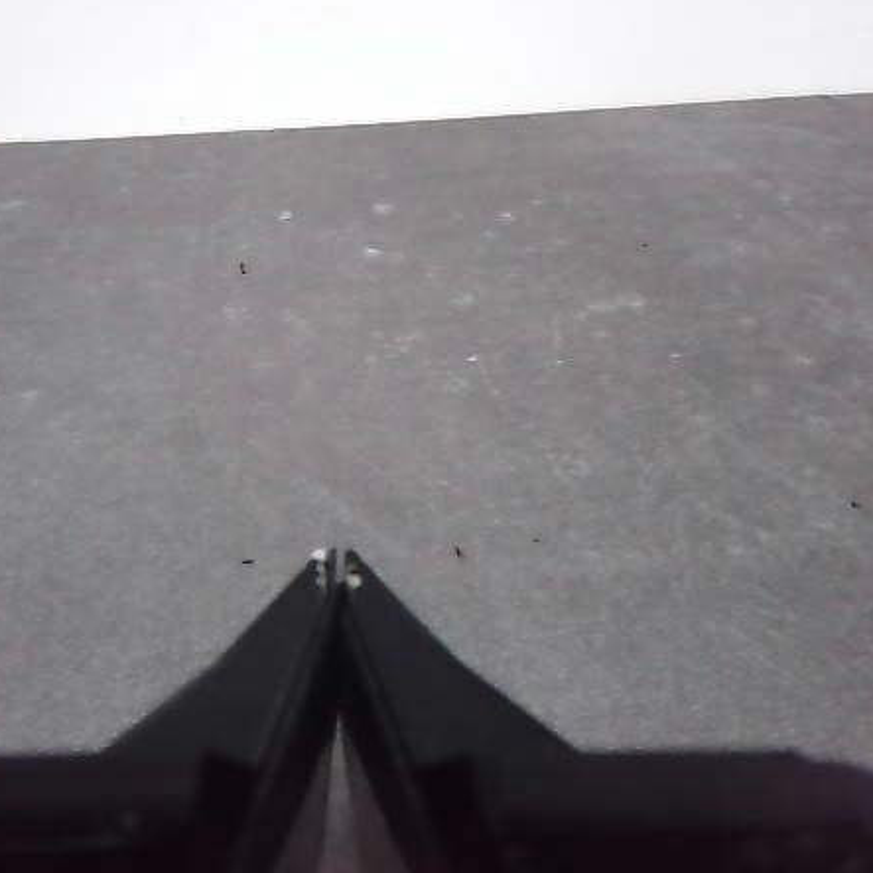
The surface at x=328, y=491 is 0.0 in above the table.
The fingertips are 4.8 in off the table.
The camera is 8.5 in above the table.
